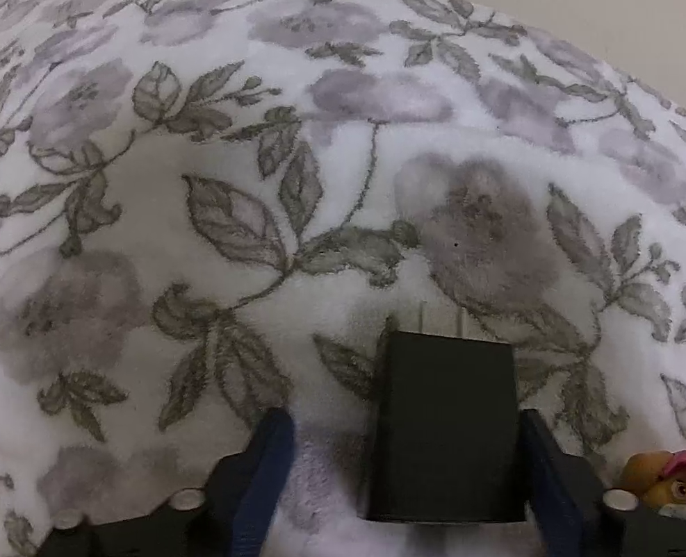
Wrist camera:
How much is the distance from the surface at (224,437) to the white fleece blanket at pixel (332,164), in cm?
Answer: About 10.9cm.
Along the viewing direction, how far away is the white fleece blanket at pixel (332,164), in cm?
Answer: About 16.7cm.
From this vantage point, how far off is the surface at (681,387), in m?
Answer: About 0.134m.
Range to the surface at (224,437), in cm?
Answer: About 11.9cm.
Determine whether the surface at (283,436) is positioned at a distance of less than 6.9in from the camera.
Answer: Yep.
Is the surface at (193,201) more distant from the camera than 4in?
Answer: Yep.
